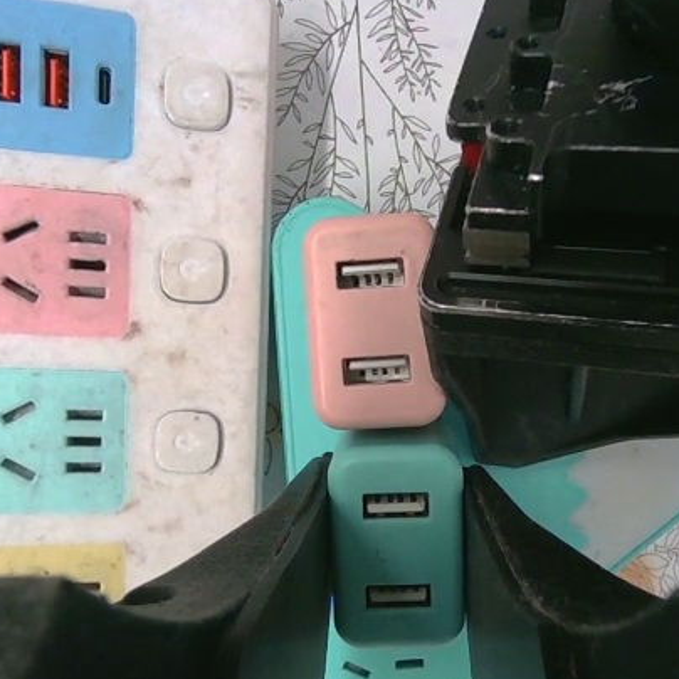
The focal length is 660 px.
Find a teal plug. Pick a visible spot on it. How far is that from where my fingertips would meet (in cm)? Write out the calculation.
Where the fingertips would meet: at (398, 477), depth ≈ 14.9 cm
Teal plug: at (395, 555), depth ≈ 12.3 cm
Ahead = object depth − fingertip depth = 12.3 − 14.9 = -2.6 cm
Right of the fingertips ≈ 0.0 cm
Down from the fingertips ≈ 1.1 cm
Distance = √(ahead² + right² + down²) = √((-2.6)² + 0.0² + 1.1²) = 2.8 cm
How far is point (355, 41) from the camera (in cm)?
19.7
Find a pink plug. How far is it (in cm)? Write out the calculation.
Location: (367, 320)
Edges: (365, 216), (380, 427)
Span in the image = √((380 − 365)² + (427 − 216)²) = 212 px
Real span ≈ 3.9 cm
Depth = focal length × real span ÷ span in the image = 660 × 3.9 ÷ 212 = 12.1 cm
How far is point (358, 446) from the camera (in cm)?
12.5
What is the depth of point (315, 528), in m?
0.102
